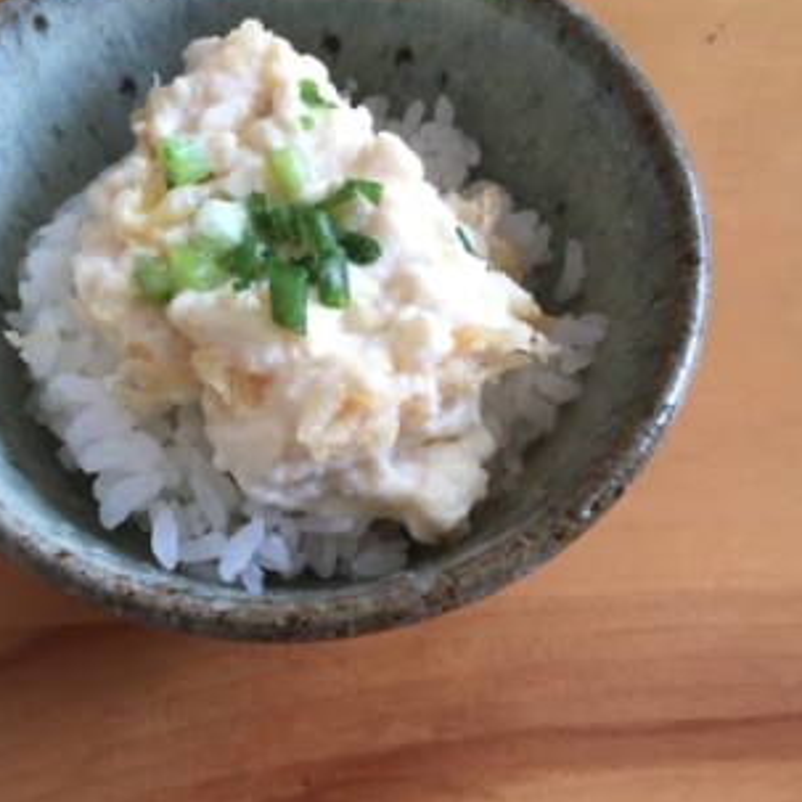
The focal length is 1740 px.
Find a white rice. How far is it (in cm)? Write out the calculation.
Location: (178, 440)
Endpoints: (62, 451), (602, 329)
Span in pixels = sqrt((602 - 62)^2 + (451 - 329)^2) = 554 px
Physical span: about 8.5 cm
Depth = focal length * physical span / span in pixels = 1740 * 8.5 / 554 = 26.7 cm
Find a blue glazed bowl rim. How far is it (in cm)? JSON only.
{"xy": [337, 596], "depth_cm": 23.3}
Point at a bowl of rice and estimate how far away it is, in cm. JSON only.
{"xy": [284, 273], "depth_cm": 25.2}
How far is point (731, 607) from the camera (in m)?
0.282
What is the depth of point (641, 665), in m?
0.277
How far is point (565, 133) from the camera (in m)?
0.279
